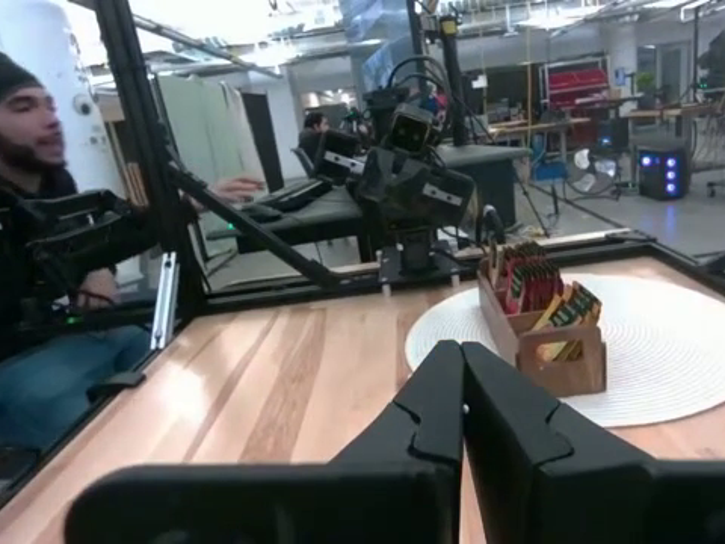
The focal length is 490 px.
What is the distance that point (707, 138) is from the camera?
4.086 meters

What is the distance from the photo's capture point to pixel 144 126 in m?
0.720

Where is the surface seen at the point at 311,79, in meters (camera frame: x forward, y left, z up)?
(4.217, 0.415, 1.628)

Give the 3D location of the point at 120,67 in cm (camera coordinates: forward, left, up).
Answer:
(70.1, 32.7, 27.8)

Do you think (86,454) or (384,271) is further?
(384,271)

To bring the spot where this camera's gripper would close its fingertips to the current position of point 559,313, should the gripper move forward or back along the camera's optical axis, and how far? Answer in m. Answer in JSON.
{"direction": "forward", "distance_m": 0.349}

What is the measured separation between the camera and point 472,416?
0.086m

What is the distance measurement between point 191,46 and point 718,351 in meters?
4.492

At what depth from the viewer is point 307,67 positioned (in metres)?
4.197

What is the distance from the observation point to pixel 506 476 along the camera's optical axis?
0.069 m

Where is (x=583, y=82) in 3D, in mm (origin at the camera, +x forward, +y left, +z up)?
(4257, -2007, 1719)

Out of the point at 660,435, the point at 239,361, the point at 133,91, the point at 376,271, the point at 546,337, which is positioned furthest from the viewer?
the point at 376,271

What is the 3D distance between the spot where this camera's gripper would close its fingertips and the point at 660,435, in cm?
33.4

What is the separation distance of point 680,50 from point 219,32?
3950mm

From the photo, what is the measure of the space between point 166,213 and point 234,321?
186mm

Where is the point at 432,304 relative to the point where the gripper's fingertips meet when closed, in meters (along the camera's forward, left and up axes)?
(0.574, -0.078, -0.026)

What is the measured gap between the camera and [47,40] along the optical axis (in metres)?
3.418

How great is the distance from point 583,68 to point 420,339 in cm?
455.2

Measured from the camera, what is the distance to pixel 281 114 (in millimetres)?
4334

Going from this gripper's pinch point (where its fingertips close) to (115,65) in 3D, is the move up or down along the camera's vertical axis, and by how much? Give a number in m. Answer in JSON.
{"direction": "up", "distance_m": 0.299}

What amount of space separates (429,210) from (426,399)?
533 mm

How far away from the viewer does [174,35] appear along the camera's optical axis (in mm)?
4095

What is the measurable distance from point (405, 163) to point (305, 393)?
0.914 ft

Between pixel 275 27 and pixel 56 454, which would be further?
pixel 275 27

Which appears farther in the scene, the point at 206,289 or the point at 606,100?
the point at 606,100

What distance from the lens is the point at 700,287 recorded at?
583mm

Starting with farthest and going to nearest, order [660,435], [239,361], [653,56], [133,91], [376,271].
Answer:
[653,56] > [376,271] > [133,91] > [239,361] > [660,435]
